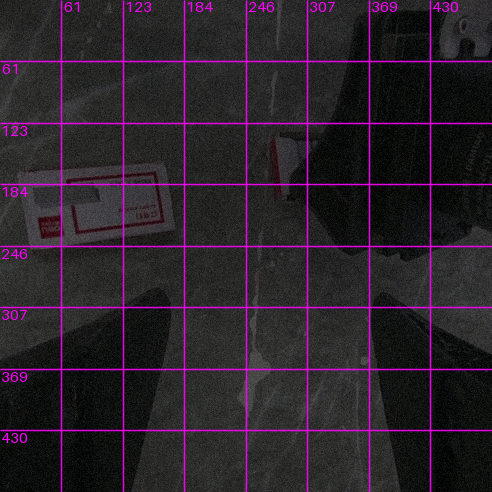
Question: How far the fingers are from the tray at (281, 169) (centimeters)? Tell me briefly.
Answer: About 13.1 cm straight-line.

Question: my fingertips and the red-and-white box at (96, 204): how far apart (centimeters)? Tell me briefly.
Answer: Around 11.7 cm, I'd say.

